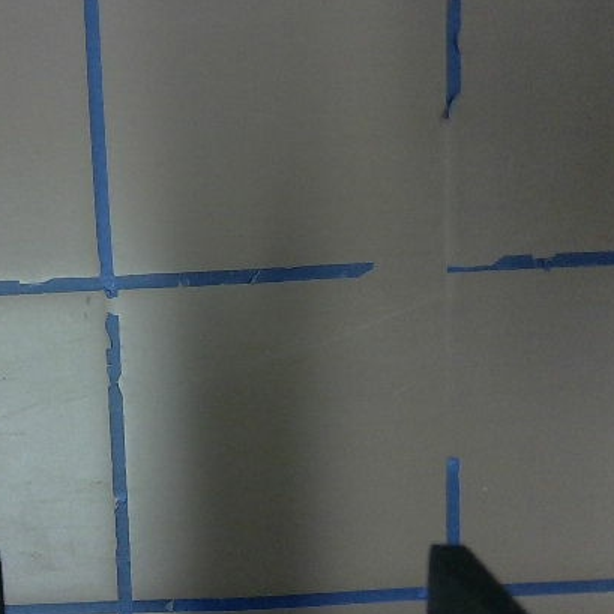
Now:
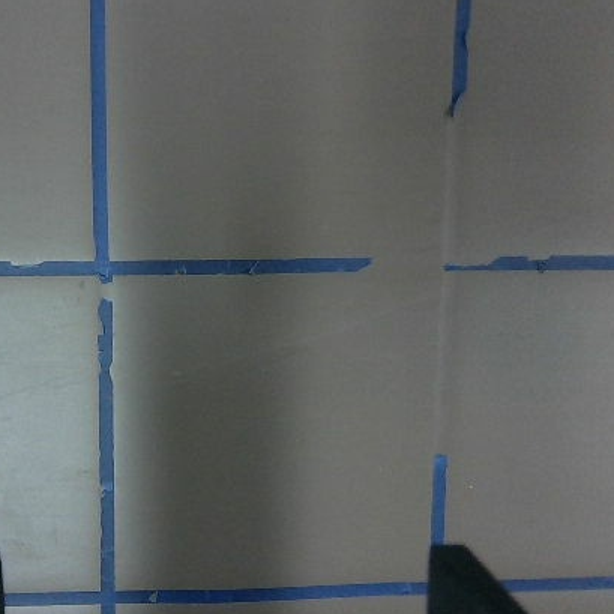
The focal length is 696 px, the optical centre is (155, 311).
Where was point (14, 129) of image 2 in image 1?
[17, 153]
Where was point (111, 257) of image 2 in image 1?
[116, 272]
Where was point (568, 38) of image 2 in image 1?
[562, 36]
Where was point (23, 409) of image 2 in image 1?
[35, 423]
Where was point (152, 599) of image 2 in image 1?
[168, 608]
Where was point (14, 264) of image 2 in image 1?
[22, 283]
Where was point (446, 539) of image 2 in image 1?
[459, 541]
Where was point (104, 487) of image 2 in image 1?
[117, 497]
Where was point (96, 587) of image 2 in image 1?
[113, 597]
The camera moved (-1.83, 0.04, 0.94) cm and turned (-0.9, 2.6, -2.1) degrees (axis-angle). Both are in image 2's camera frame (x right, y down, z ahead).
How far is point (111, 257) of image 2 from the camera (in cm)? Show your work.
In image 1: (116, 272)
Lens distortion: small
With the camera's turn undone = (116, 272) rotated by (0.9, -2.6, 2.1) degrees = (86, 259)
Parallax in x = 86 - 111 = -25 px
Pixels from centre = 86 - 155 = -69 px
Depth = (focal length · move right - pixels from centre · move ahead) / parallax = (696 · (-1.83) - (-69) · 0.94) / (-25) = (-1273.68 - (-64.86)) / (-25) = -1208.82 / (-25) = 48.4 cm
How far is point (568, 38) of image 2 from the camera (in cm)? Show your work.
In image 1: (562, 36)
Lens distortion: small
With the camera's turn undone = (562, 36) rotated by (0.9, -2.6, 2.1) degrees = (533, 45)
Parallax in x = 533 - 568 = -35 px
Pixels from centre = 533 - 155 = 378 px
Depth = (focal length · move right - pixels from centre · move ahead) / parallax = (696 · (-1.83) - 378 · 0.94) / (-35) = (-1273.68 - 355.32) / (-35) = -1629 / (-35) = 46.5 cm
